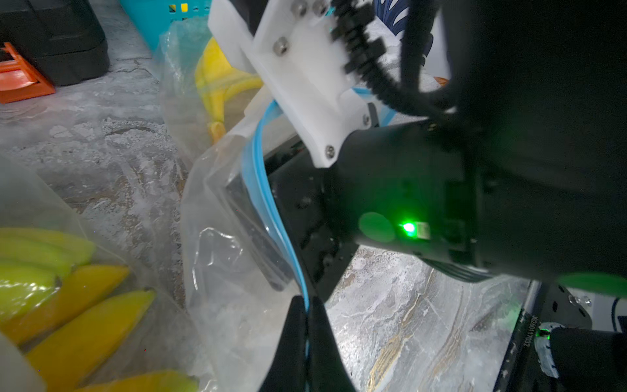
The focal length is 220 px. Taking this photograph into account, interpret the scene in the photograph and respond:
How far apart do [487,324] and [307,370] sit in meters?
0.302

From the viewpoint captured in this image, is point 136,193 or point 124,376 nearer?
point 124,376

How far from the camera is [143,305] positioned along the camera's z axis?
0.500 feet

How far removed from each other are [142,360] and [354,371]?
167mm

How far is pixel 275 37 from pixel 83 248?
18.2cm

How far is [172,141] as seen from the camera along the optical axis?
0.221 metres

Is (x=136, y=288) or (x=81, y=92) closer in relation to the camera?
(x=136, y=288)

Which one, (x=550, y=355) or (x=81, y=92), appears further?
(x=550, y=355)

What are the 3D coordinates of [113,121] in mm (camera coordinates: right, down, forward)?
(-188, -57, 210)

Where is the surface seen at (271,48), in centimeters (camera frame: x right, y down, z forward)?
(-1.4, -4.9, 8.4)

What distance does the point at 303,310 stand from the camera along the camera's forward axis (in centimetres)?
8.4

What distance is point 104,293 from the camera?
0.487ft

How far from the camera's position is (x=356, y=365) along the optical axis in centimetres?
19.6

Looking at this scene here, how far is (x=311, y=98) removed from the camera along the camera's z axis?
9.1cm

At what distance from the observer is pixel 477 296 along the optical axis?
267 millimetres

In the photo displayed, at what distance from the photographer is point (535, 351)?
0.250 m

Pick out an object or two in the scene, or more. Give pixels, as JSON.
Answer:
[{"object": "clear zip-top bag", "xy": [231, 271]}]

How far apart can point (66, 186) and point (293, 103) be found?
0.705 ft
